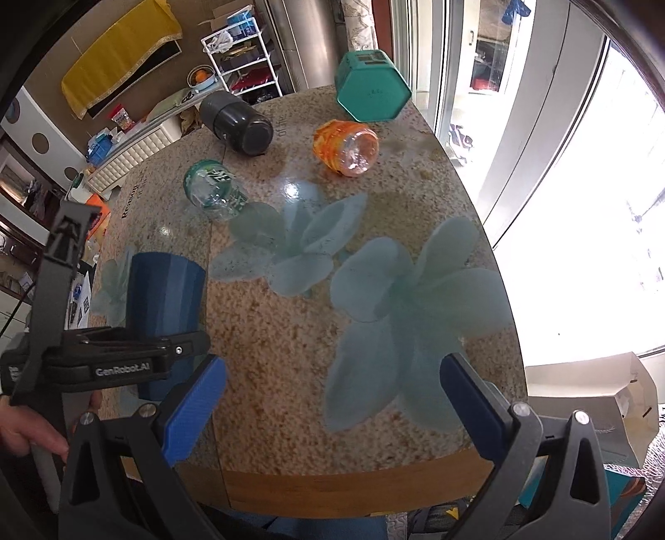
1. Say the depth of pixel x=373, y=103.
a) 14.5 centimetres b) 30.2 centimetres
b)
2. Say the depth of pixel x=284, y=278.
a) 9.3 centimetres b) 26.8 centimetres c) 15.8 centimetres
b)
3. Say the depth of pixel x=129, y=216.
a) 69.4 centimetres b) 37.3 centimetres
b)
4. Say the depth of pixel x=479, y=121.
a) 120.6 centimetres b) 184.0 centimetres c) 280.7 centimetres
a)
